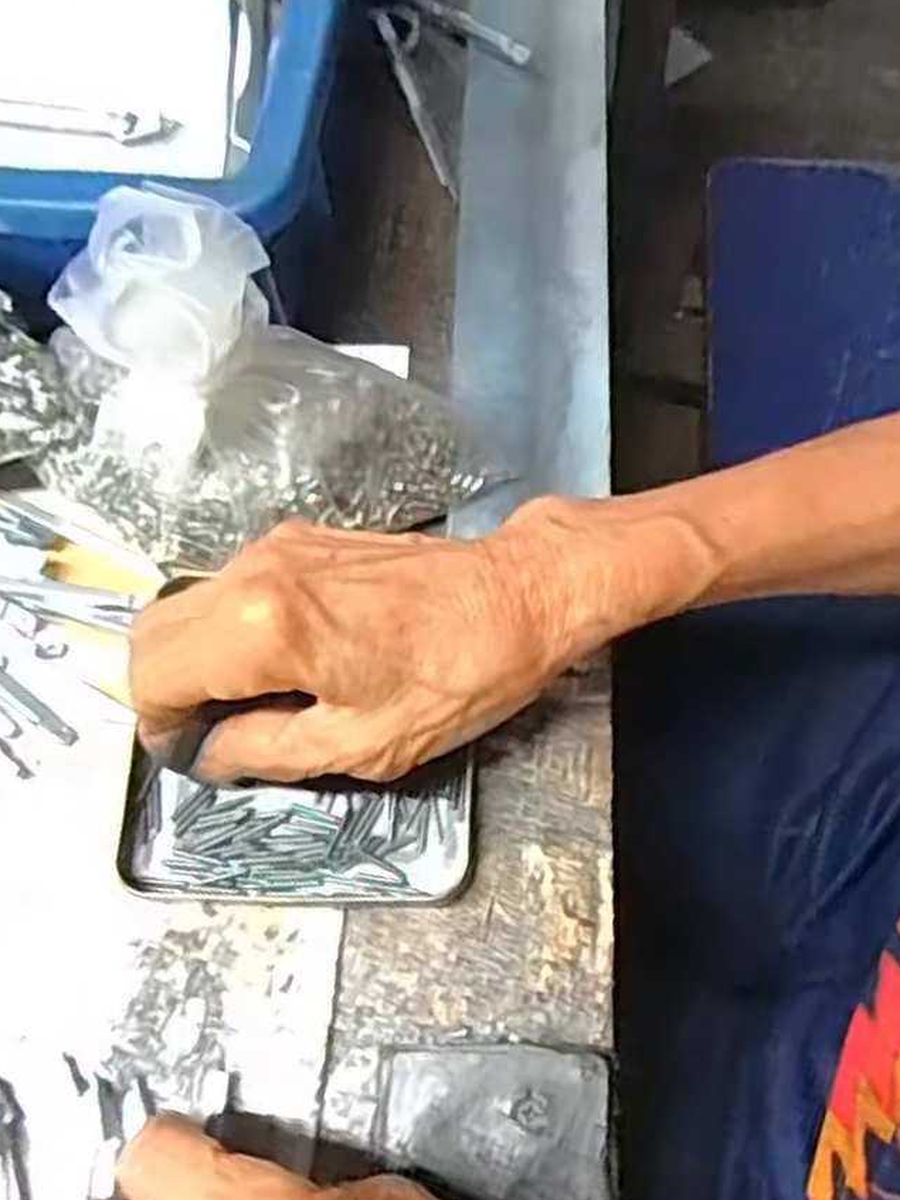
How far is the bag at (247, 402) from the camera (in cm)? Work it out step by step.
Edges: (106, 193), (460, 505)
Actual size ~ 13.7 cm
Size in pixels = sqrt((460 - 106)**2 + (505 - 193)**2) = 472 px
Focal length ~ 1060 px
Distance = focal length * actual size / size in pixels = 1060 * 13.7 / 472 = 30.8 cm
